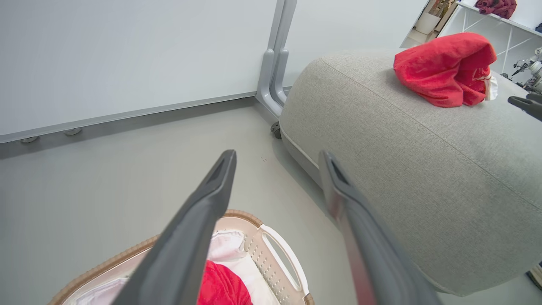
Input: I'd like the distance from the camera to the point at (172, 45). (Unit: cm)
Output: 50.3 cm
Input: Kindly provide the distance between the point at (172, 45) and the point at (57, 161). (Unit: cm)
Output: 39.5 cm
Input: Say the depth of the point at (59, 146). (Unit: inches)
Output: 20.0 in
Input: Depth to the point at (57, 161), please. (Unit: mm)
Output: 479 mm
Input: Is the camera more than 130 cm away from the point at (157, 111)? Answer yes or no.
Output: No
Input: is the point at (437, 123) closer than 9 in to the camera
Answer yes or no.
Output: No
